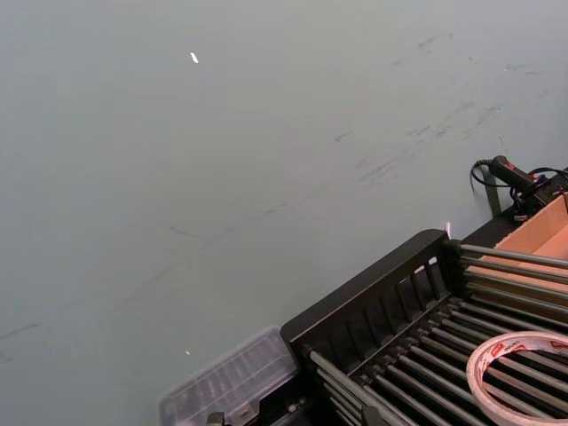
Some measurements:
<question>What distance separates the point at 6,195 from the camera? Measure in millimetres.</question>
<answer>307mm.</answer>
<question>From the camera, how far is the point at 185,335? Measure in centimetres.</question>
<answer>38.1cm.</answer>
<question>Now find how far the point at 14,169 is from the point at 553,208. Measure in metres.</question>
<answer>0.611m.</answer>
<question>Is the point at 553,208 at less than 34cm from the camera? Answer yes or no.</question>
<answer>No.</answer>
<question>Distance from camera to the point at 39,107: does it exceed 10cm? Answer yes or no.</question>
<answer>Yes.</answer>
